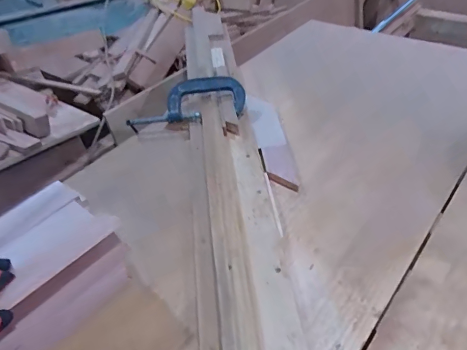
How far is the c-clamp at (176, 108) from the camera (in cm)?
88.3
